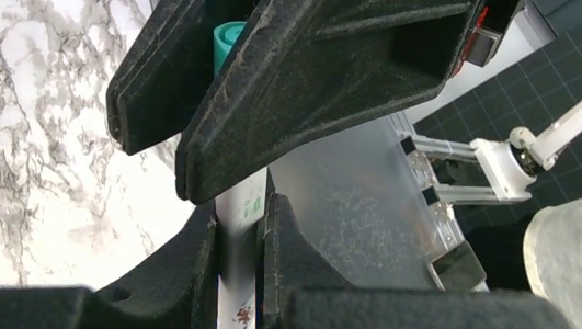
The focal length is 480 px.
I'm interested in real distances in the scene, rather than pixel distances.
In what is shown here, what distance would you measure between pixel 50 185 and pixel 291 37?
0.43 metres

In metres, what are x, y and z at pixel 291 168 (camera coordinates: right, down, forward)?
(-0.001, 0.005, 0.697)

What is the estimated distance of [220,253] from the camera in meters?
0.09

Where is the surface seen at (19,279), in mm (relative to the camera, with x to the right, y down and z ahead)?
(-231, 97, 394)

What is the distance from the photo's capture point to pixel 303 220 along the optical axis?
0.66 m

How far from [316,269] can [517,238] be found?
112.5 centimetres

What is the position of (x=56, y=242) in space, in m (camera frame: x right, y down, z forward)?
(-0.216, 0.072, 0.428)

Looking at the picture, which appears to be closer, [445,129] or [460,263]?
[460,263]

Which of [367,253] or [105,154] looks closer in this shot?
[105,154]

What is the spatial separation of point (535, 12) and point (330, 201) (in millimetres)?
1928

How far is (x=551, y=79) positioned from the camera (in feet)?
6.61

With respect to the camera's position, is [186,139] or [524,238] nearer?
[186,139]

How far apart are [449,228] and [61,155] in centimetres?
69.9

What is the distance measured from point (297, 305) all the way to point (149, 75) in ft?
0.22

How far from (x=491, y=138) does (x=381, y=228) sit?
1579mm

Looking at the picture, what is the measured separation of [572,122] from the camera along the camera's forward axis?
42.90 inches

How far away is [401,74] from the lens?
4.76 inches

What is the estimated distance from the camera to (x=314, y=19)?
0.288ft

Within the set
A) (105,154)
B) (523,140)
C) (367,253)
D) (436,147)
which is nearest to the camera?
(105,154)

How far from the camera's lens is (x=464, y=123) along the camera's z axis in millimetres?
2243

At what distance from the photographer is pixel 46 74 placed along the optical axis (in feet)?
1.65

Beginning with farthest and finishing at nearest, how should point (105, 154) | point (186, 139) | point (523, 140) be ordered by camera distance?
point (523, 140), point (105, 154), point (186, 139)

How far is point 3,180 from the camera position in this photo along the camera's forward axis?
0.42 m
